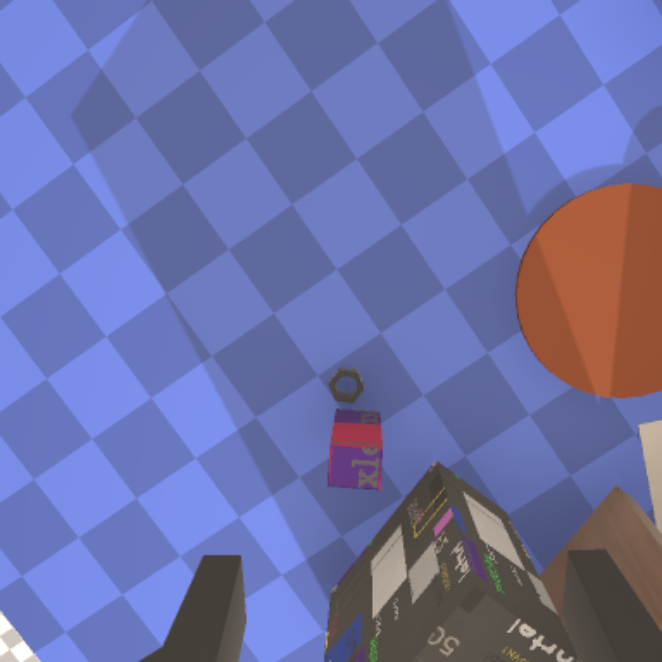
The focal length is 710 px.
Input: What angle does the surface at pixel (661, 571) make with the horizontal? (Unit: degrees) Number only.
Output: 75
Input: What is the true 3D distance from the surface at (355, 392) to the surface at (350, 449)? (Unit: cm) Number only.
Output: 5
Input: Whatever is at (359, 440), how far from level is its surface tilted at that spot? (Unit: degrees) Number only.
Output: 89
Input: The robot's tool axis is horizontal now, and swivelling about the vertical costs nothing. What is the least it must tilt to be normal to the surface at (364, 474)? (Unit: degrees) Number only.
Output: 90
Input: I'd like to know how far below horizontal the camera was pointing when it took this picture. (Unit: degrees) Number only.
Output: 82
